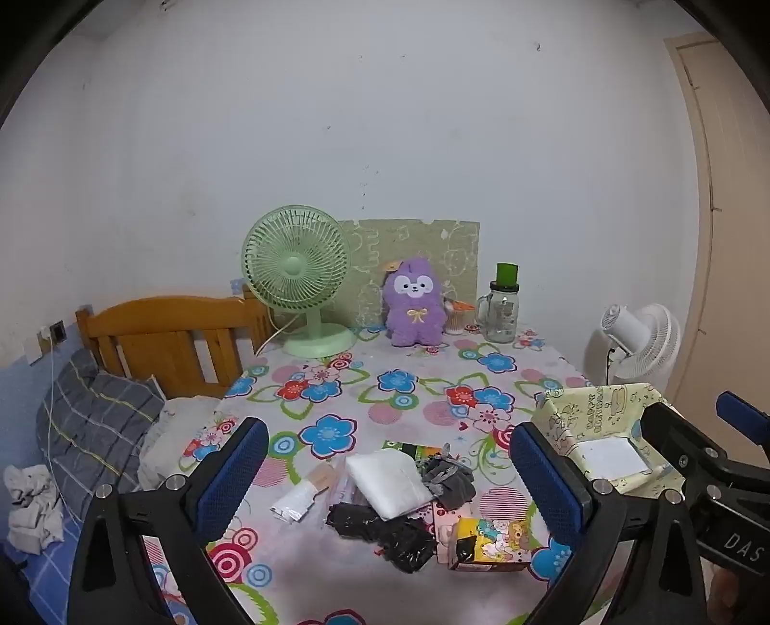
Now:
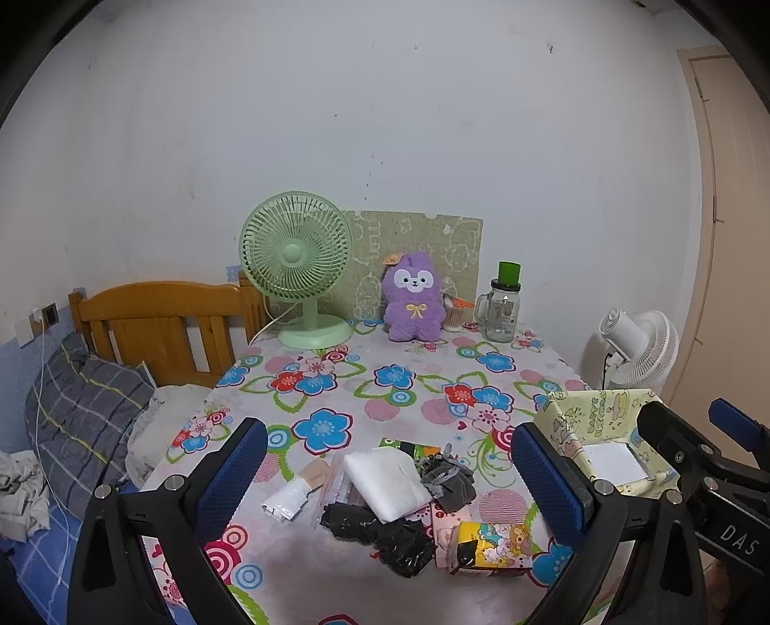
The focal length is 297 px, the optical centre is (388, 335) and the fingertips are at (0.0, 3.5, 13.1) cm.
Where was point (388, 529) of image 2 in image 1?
[389, 526]
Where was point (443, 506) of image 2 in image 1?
[444, 504]
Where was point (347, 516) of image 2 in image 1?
[350, 515]
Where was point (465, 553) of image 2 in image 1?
[464, 548]
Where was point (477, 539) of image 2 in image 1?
[476, 535]
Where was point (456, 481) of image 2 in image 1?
[455, 480]
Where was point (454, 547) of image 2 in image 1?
[453, 543]
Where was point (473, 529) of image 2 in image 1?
[472, 525]
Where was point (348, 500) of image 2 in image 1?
[353, 500]
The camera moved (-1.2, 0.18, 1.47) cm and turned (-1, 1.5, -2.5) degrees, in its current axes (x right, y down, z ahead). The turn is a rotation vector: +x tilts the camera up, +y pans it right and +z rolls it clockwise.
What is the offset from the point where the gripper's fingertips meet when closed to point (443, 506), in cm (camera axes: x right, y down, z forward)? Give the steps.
Match in image 1: (444, 504)
Lens distortion: too large to triangulate
Depth by eye ≈ 25.6 cm
Right of the camera ≈ 5.5 cm
Down from the camera ≈ 17.0 cm
Offset = (right, down, depth) - fingertips = (5.5, 17.0, 25.6) - (0.0, 3.5, 13.1) = (5.5, 13.5, 12.5) cm
Between the fingers? no
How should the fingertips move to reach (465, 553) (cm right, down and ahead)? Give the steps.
Match in image 1: (464, 548)
Lens distortion: too large to triangulate
Depth by eye ≈ 19.6 cm
Right of the camera ≈ 6.5 cm
Down from the camera ≈ 18.5 cm
Offset = (right, down, depth) - fingertips = (6.5, 18.5, 19.6) - (0.0, 3.5, 13.1) = (6.5, 15.0, 6.5) cm
Between the fingers? no
